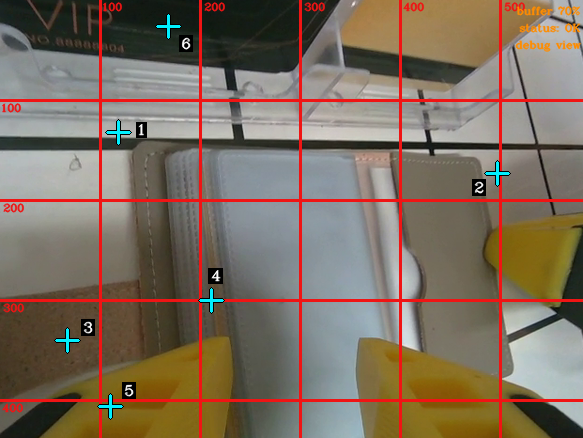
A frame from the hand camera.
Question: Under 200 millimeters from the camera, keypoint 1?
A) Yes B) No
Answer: A)

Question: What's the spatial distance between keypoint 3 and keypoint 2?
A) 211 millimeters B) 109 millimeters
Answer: A)

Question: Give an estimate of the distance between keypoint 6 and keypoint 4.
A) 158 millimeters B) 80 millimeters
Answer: B)

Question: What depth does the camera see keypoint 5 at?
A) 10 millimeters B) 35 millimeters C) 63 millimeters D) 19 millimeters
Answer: C)

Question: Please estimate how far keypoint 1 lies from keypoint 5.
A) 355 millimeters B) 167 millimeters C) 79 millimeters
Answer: C)

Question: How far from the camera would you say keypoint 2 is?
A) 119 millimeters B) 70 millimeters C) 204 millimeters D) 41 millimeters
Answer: C)

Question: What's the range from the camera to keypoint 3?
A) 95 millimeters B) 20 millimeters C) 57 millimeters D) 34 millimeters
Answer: A)

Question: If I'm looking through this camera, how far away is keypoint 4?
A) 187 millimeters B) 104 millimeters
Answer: B)

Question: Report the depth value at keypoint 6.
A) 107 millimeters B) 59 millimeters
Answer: A)

